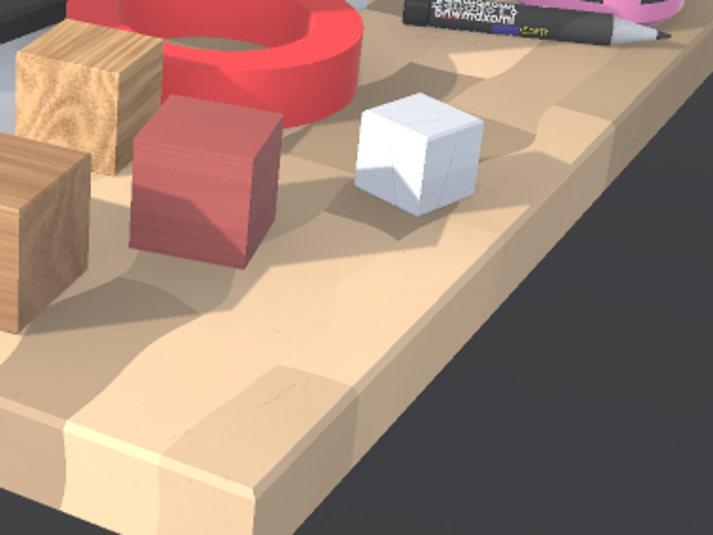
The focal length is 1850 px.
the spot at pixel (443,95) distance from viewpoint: 28 inches
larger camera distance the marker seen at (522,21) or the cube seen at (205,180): the marker
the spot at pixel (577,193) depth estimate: 27 inches
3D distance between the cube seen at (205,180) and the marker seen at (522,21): 10 inches
